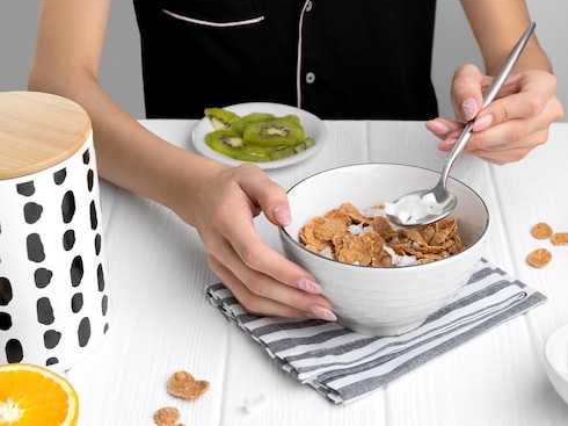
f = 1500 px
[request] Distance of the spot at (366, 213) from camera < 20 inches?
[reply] no
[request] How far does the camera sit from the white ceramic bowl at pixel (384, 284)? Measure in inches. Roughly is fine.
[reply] approx. 41 inches
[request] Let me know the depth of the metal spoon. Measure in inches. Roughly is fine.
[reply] approx. 45 inches
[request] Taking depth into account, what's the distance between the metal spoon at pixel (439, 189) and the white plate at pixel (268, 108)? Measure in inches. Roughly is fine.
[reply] approx. 13 inches
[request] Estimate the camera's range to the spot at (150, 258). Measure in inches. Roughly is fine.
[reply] approx. 47 inches
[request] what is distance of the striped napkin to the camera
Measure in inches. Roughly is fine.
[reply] approx. 42 inches
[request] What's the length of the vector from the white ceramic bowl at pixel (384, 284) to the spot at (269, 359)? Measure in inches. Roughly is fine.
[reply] approx. 4 inches
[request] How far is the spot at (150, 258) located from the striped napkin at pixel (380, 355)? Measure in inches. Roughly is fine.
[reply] approx. 9 inches
